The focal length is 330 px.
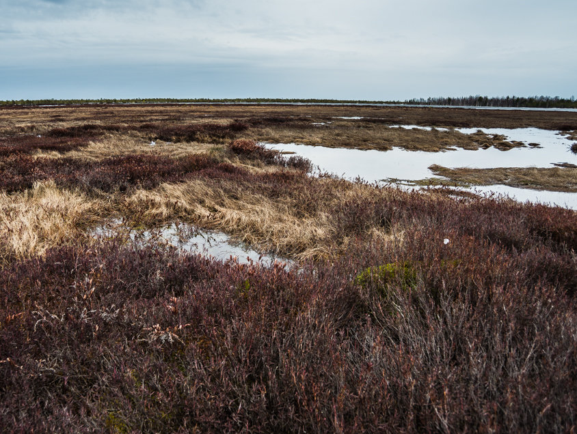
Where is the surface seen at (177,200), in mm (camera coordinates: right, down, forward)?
(-2398, -357, 7122)

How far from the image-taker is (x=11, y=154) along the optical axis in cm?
1048

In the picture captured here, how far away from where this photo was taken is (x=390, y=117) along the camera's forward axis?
42619 millimetres

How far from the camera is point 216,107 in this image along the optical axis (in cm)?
6609

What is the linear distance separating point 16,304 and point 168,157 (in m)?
9.33

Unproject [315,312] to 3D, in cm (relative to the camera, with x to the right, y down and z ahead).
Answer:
(21, 74, 253)

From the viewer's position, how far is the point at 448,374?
1.76m

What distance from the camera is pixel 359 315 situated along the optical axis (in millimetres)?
2873

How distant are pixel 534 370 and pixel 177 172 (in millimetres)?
9056

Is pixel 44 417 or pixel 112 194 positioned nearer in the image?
pixel 44 417

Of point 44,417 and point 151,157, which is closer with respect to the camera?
point 44,417

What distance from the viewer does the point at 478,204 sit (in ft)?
21.1

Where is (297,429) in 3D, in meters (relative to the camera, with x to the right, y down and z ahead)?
(0.05, 1.10, 1.69)

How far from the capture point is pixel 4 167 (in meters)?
8.73

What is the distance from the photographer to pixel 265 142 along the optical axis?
65.8 feet

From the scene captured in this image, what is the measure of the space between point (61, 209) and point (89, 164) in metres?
4.34

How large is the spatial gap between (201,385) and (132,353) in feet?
2.10

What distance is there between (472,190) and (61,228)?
1020 centimetres

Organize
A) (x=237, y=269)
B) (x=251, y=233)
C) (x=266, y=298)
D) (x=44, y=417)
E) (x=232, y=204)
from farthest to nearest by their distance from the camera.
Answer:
1. (x=232, y=204)
2. (x=251, y=233)
3. (x=237, y=269)
4. (x=266, y=298)
5. (x=44, y=417)

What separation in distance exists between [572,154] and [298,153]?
15.1 meters

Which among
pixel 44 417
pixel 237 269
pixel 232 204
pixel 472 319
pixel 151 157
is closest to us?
pixel 44 417

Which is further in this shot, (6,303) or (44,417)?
(6,303)

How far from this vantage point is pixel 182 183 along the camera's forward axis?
26.9 ft
